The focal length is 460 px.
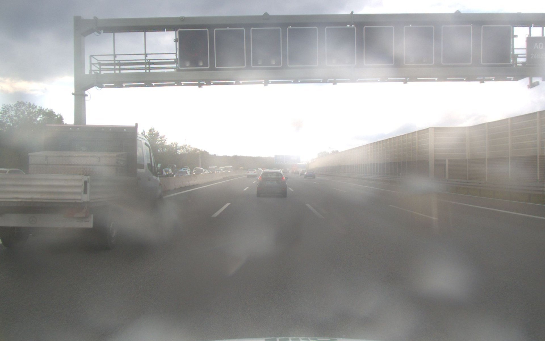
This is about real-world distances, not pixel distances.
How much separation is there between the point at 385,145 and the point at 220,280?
58950 mm

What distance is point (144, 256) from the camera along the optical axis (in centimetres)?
792

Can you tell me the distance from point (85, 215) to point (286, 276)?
325 centimetres

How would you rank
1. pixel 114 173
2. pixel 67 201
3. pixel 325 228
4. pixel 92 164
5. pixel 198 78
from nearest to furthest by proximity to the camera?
pixel 67 201
pixel 92 164
pixel 114 173
pixel 325 228
pixel 198 78

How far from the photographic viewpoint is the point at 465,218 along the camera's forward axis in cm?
1467

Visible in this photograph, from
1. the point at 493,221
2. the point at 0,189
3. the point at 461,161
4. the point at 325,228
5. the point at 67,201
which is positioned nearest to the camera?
the point at 0,189

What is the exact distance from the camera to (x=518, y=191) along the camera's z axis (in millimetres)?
31297

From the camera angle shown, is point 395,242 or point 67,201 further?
point 395,242

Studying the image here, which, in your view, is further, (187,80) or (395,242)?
(187,80)

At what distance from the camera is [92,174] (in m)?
7.86

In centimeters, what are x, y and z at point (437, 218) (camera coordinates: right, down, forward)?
(513, 155, 1465)

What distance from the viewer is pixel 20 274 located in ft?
21.2

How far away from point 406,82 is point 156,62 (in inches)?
500

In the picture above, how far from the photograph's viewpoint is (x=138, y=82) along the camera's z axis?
72.4 feet

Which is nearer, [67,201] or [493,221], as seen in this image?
[67,201]

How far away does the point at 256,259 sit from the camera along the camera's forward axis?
308 inches

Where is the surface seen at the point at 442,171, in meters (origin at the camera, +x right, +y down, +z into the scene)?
(16.31, 0.33, 45.28)

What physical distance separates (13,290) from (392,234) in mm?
8067

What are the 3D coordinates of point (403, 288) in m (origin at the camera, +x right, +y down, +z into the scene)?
(1.64, 1.49, 5.95)

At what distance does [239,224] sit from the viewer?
496 inches

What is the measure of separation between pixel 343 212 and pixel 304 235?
5780 mm

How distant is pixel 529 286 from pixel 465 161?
137 feet

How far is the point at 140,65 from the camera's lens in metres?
23.5
